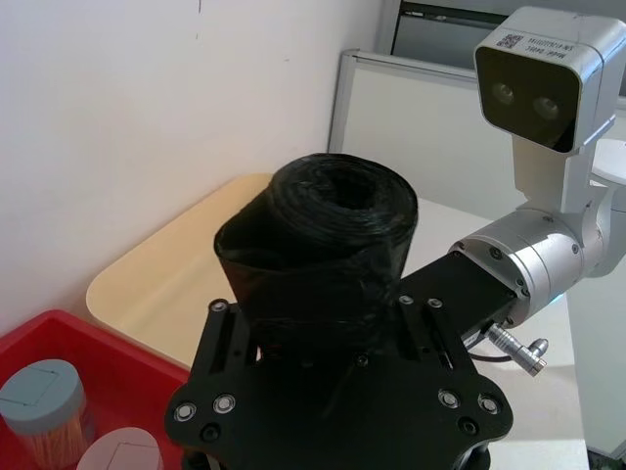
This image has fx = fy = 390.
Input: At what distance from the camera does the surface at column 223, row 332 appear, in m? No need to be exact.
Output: Depth: 0.14 meters.
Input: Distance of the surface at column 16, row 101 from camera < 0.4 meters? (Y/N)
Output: Y
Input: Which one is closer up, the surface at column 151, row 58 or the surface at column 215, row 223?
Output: The surface at column 151, row 58 is nearer the lens.
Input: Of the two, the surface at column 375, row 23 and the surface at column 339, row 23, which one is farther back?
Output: My answer is the surface at column 375, row 23.
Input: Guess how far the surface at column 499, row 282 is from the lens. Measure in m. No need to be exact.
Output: Approximately 0.20 meters.
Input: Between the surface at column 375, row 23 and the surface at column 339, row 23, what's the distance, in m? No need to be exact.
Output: I get 0.24 meters.
